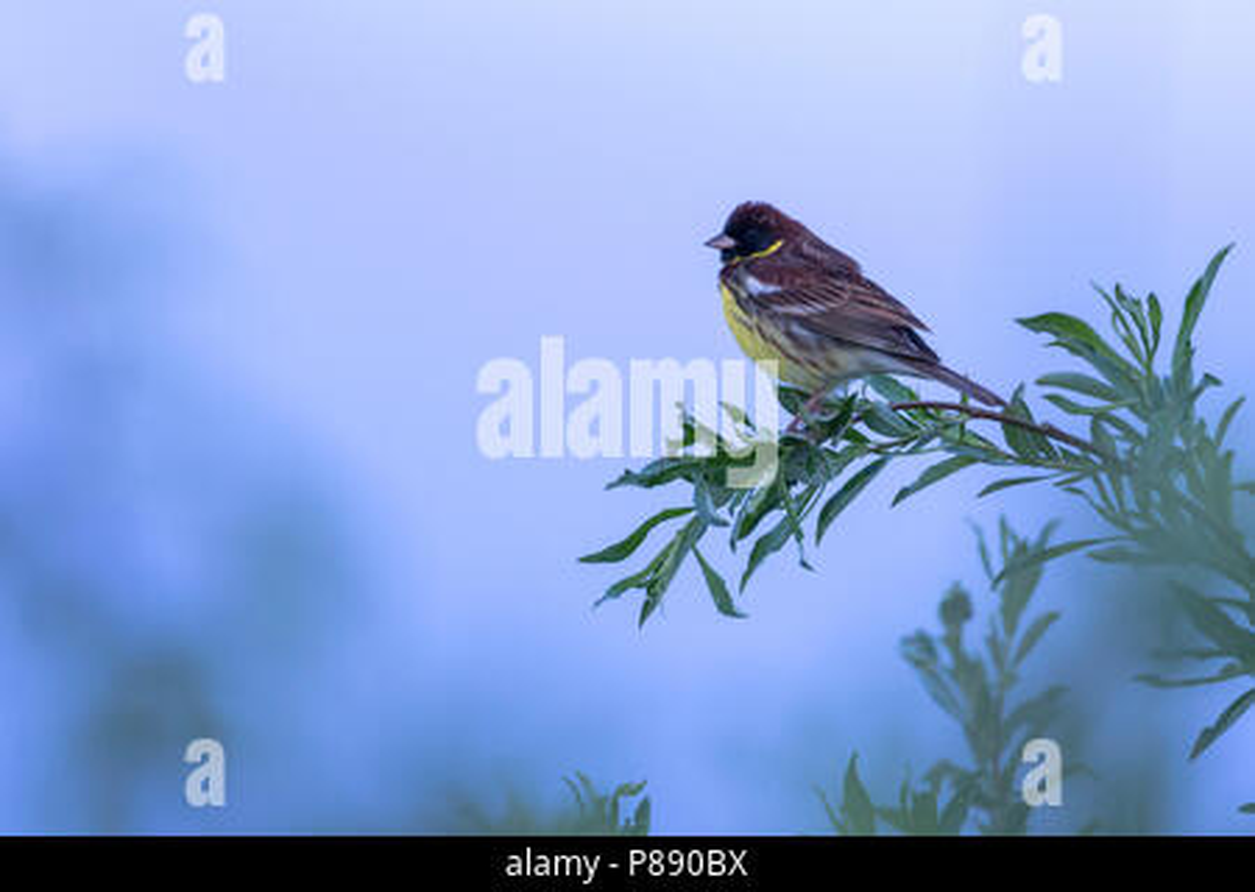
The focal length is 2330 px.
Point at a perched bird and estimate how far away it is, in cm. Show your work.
Pixel: (818, 310)
Edge pixels: (709, 241), (1002, 405)
Size in the image = sqrt((1002 - 709)^2 + (405 - 241)^2) = 336 px
Actual size ≈ 14.2 cm
Distance from the camera = focal length * actual size / size in the image = 2330 * 14.2 / 336 = 98.5 cm
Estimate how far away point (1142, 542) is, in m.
0.61
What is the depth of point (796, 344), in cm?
97.5
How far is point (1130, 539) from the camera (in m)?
0.61
